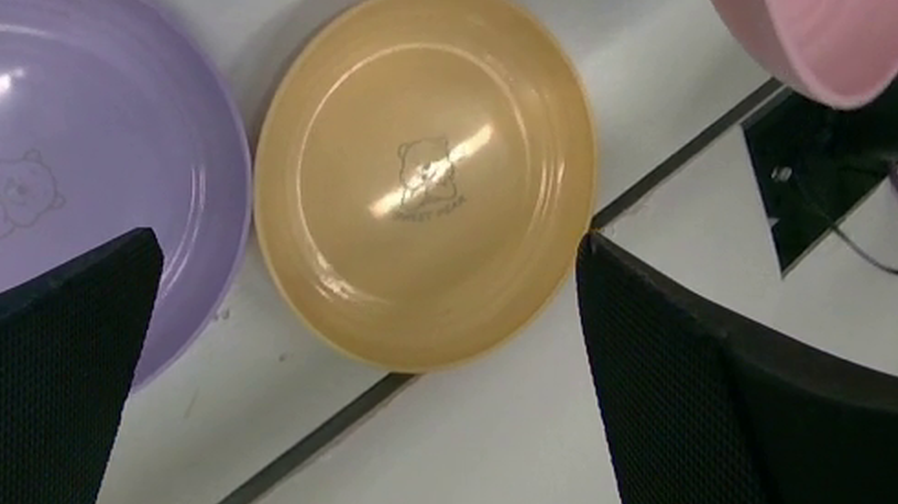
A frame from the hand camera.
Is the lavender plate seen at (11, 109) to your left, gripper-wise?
yes
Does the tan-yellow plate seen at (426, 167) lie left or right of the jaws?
right
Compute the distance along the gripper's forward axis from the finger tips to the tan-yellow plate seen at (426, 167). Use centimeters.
16.2cm
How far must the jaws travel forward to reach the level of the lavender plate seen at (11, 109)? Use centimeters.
12.4cm
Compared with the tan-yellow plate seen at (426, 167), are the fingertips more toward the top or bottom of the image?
bottom
